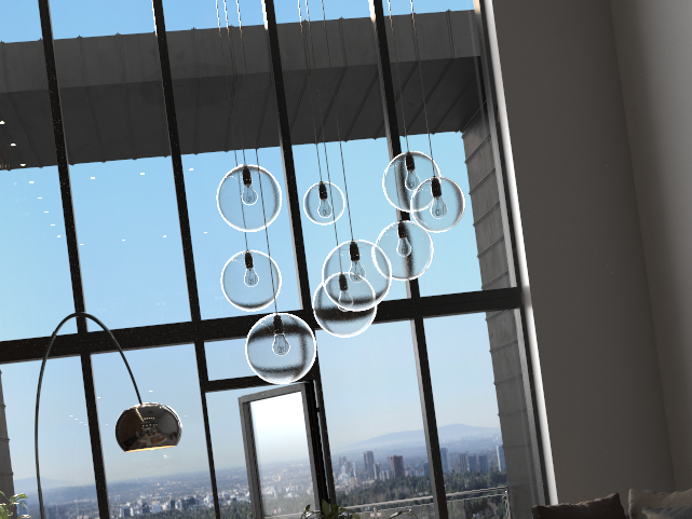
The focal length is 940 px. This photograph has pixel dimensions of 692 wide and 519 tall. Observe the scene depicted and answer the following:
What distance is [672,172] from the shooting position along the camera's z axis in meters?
7.29

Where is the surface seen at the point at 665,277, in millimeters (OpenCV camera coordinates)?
(2403, 159, 7407)

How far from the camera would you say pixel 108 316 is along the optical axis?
7.15 metres

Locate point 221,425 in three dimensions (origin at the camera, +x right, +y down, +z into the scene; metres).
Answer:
(-3.19, 4.23, 23.95)

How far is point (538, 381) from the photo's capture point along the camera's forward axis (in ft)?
24.3

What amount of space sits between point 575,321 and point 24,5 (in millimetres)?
4874

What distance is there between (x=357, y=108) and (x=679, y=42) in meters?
2.35

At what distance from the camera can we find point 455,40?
8.14 metres

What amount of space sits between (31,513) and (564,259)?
4509mm

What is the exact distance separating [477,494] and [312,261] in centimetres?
224

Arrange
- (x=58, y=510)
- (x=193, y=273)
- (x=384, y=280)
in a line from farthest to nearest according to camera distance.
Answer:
(x=193, y=273) > (x=58, y=510) > (x=384, y=280)

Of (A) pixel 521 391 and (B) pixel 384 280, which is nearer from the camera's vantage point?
(B) pixel 384 280

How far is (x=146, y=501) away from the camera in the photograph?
22.5ft

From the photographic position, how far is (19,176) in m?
7.28

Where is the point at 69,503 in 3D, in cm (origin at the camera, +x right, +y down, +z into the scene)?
(-207, 179, 677)

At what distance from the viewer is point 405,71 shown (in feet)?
26.3

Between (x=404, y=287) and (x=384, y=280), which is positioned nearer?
(x=384, y=280)

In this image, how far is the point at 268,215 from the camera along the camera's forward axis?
3.51 metres

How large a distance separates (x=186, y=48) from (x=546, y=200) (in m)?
3.04

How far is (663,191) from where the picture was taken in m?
7.41

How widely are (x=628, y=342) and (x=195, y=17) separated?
4.21m

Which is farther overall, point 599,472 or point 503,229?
point 503,229

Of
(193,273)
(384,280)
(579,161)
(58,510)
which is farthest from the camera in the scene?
(579,161)
